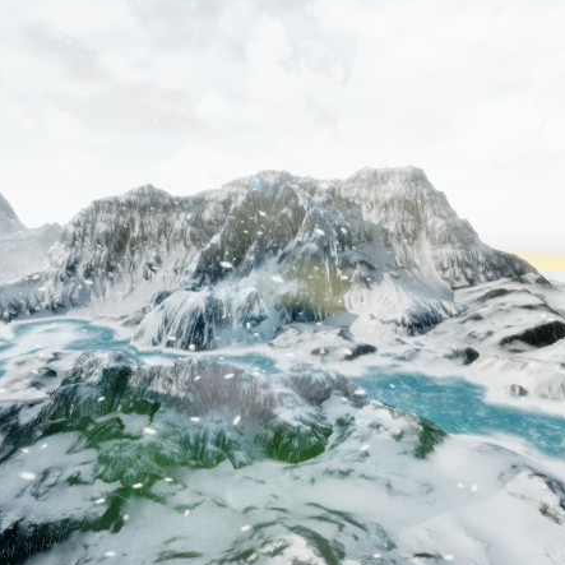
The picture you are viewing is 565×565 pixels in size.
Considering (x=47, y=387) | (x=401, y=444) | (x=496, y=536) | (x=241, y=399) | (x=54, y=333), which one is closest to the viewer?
(x=496, y=536)

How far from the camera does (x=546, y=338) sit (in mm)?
9343

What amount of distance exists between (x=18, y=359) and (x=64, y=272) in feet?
26.1

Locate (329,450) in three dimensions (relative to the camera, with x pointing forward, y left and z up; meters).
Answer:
(5.56, -0.67, -2.40)

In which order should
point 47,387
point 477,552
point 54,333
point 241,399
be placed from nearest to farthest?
point 477,552 < point 241,399 < point 47,387 < point 54,333

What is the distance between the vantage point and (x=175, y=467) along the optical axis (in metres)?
4.95

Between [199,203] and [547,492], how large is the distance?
63.1 feet

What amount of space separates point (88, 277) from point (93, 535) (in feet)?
51.0

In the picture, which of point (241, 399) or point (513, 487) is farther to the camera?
point (241, 399)

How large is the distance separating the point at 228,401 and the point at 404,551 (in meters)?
3.31

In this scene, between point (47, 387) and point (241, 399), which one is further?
point (47, 387)

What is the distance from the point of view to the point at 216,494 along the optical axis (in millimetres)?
4599

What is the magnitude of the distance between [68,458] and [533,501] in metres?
5.70

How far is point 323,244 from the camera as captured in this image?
15702 millimetres

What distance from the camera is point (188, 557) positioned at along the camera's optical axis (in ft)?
11.8

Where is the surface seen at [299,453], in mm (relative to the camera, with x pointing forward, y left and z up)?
(5374, -229, -2358)

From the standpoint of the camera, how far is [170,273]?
17.9 metres

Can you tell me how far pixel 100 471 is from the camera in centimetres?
462

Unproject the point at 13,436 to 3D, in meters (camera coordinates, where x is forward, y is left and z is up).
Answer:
(6.07, 4.17, -2.39)

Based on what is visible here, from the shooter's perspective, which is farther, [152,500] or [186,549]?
[152,500]

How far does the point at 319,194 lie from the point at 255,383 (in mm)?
15300

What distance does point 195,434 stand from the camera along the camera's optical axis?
18.2 ft

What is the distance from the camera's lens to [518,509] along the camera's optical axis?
14.4ft
